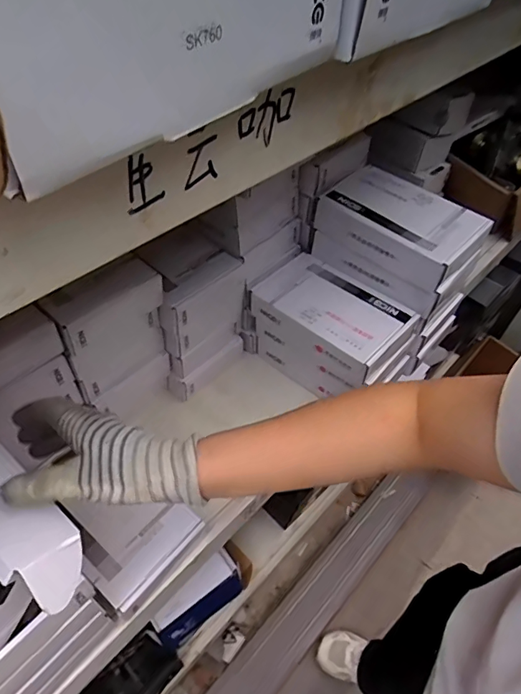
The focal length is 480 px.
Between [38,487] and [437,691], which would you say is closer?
[38,487]

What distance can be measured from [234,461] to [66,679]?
0.326 m

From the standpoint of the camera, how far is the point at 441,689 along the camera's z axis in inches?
15.86

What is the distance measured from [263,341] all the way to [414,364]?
23.4 cm

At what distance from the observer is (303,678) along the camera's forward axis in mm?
1192

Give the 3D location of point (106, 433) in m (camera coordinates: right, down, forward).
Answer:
(-0.111, 0.062, 0.345)

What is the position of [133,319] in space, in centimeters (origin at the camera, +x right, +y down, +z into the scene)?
(-15.0, -3.3, 56.9)

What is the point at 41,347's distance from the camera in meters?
0.495

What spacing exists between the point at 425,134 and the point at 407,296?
0.412 metres

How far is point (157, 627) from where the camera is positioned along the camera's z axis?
913 millimetres

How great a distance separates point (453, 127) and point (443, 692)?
2.869 feet

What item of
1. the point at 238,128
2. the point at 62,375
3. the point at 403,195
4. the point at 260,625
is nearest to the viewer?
the point at 238,128

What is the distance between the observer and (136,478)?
332 millimetres

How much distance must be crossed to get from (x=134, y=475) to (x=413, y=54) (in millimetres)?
321

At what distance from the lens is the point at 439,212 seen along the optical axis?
667mm

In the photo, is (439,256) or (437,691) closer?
(437,691)

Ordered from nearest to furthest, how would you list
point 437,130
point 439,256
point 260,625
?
point 439,256, point 437,130, point 260,625

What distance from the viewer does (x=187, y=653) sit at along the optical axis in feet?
3.336

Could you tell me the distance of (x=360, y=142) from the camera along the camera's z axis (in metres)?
0.675

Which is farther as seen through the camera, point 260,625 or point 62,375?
point 260,625

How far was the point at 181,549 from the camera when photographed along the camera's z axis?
53.9cm

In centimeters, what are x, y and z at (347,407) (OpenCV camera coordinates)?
(6.9, 4.8, 38.2)

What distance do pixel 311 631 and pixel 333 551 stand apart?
0.210 m
